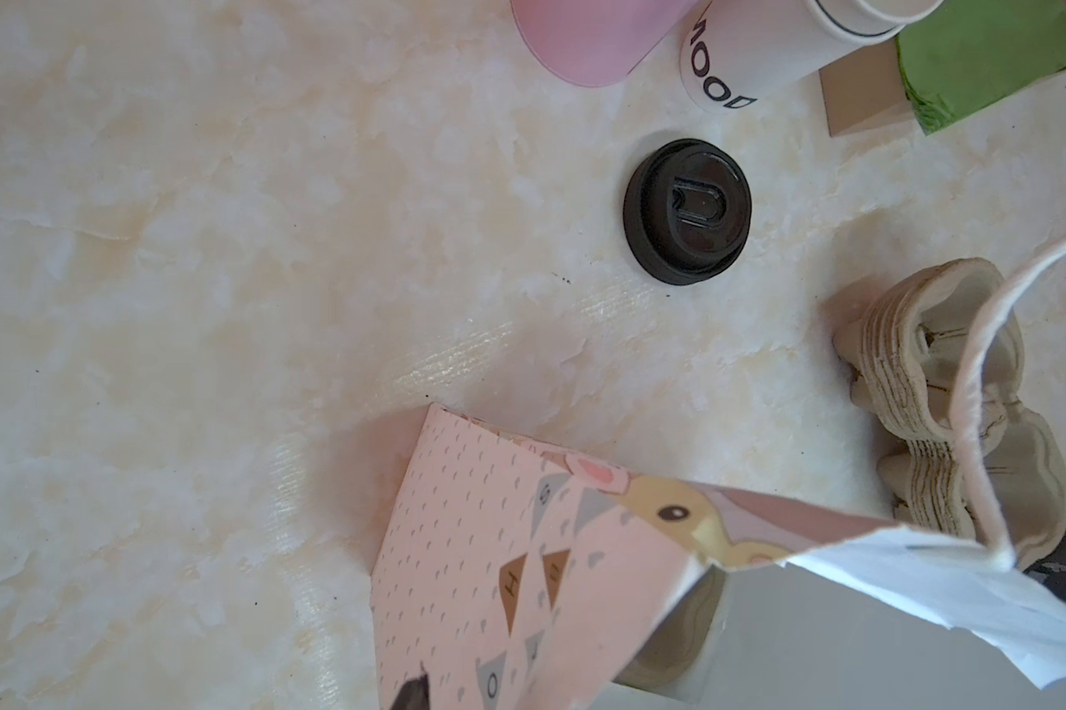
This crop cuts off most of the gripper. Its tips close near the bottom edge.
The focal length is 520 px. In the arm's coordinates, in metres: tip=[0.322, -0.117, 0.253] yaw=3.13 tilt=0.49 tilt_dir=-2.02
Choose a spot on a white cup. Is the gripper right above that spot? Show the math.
White cup: pixel (724, 62)
Spot straight below the gripper: (473, 707)
Gap right in the image ≈ 0.208 m
Gap up in the image ≈ 0.248 m
Image right, in the arm's axes = (cos(yaw), sin(yaw)) = (cos(3.13), sin(3.13)) = (-1.000, 0.012)
Image up, in the arm's axes = (-sin(yaw), cos(yaw)) = (-0.012, -1.000)
Move = gap right · image right + gap up · image up = 0.208 · (-1.000, 0.012) + 0.248 · (-0.012, -1.000) = (-0.211, -0.246) m
New position = tip + move = (0.322, -0.117) + (-0.211, -0.246) = (0.111, -0.363) m
Length of the move = √((-0.211)² + (-0.246)²) = 0.324 m
Lined up (within 0.02 m)? 0.324 ≥ 0.02, so no
